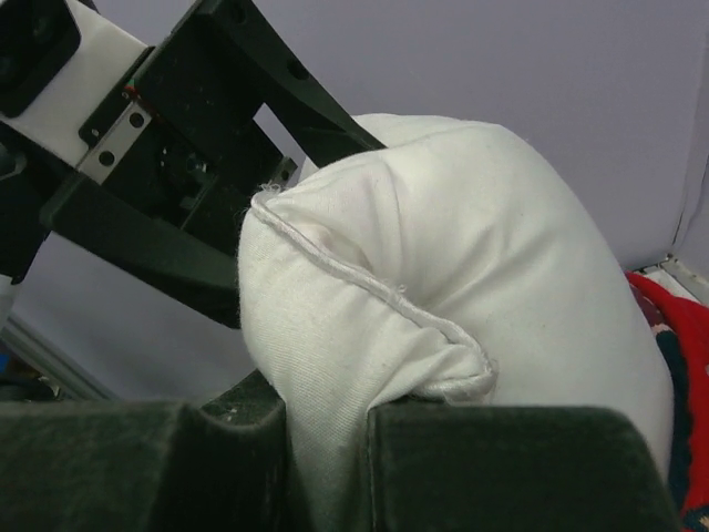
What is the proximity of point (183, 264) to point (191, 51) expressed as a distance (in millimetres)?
90

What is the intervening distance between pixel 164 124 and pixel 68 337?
2.193 feet

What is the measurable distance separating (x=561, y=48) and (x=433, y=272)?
51.9cm

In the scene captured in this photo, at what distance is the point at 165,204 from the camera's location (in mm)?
193

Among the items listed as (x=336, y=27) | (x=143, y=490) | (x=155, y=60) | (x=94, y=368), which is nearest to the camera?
(x=143, y=490)

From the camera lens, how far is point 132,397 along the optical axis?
2.665 ft

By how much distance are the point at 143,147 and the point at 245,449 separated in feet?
0.58

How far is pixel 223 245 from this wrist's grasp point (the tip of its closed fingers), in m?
0.09

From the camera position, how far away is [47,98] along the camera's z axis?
0.16 metres

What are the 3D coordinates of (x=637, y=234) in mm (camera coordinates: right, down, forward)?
(473, -57, 727)

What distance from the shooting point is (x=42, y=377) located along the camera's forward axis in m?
0.72

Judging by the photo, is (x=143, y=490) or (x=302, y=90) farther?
(x=302, y=90)

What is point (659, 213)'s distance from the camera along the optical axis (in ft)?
2.32

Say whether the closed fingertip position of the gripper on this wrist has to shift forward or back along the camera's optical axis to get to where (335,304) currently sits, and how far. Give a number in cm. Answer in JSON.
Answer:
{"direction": "back", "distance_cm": 5.9}

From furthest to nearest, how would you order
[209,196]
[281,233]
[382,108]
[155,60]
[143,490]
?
1. [382,108]
2. [209,196]
3. [155,60]
4. [281,233]
5. [143,490]

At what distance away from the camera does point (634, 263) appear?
2.524 ft

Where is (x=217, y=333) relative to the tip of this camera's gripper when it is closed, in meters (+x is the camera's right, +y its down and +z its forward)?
(-0.230, 0.092, 0.593)

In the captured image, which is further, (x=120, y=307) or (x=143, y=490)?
(x=120, y=307)

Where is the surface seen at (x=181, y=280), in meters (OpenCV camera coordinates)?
(-0.069, 0.005, 0.171)

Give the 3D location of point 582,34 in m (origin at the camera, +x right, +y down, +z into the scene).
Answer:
(0.270, -0.279, 0.516)

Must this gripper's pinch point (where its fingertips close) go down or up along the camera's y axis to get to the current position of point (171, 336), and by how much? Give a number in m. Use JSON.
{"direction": "down", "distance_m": 0.097}

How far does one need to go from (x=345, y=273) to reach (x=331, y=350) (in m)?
0.02

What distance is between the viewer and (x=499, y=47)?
20.14 inches

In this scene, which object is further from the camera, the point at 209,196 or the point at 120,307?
the point at 120,307

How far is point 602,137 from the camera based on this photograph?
605mm

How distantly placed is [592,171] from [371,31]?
384 millimetres

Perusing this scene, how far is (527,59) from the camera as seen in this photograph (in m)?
0.53
